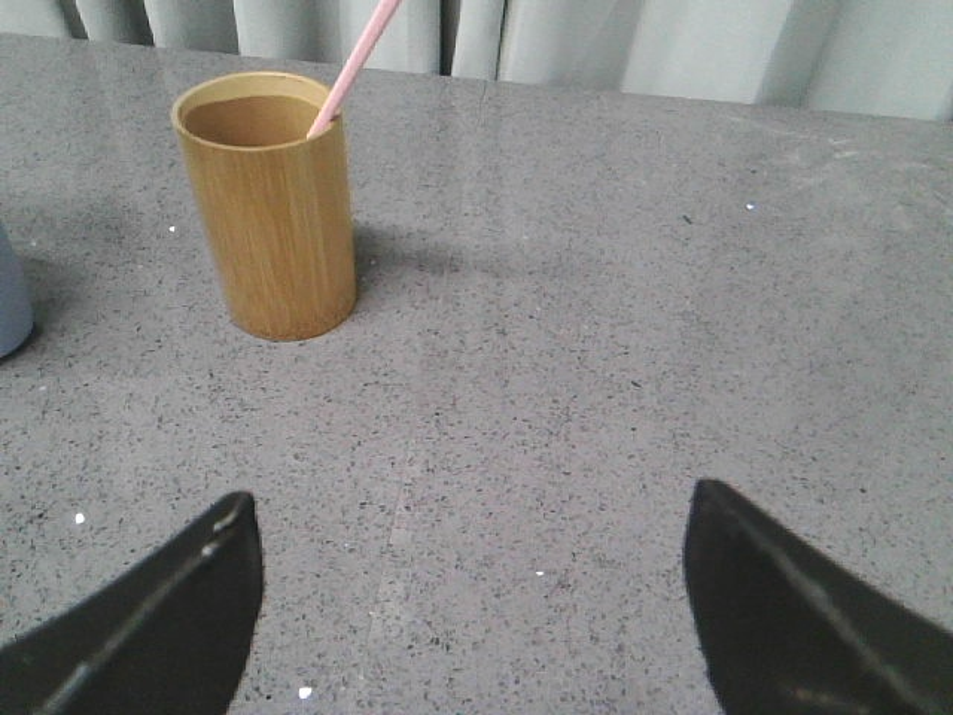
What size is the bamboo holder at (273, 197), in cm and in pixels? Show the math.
Actual size ≈ 14.7 cm
Opposite edges: (243, 73), (320, 333)
Size in pixels = sqrt((320 - 243)^2 + (333 - 73)^2) = 271 px
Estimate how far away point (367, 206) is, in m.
0.534
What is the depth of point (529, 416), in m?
0.405
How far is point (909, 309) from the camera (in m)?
0.484
